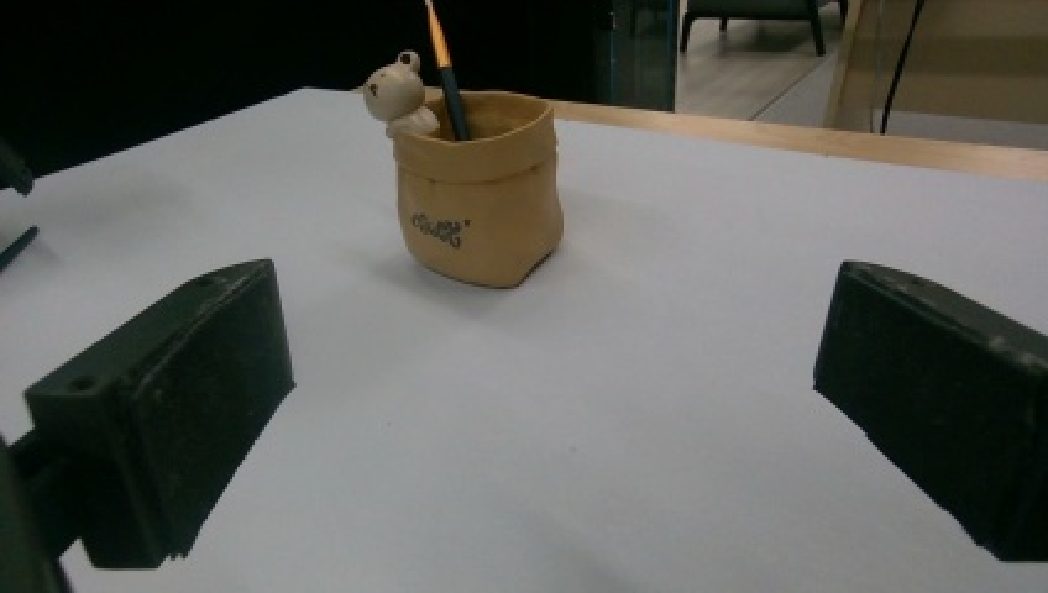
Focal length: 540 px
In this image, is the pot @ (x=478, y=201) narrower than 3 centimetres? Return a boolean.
False
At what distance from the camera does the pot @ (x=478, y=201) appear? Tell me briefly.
The camera is separated from the pot @ (x=478, y=201) by 9.4 inches.
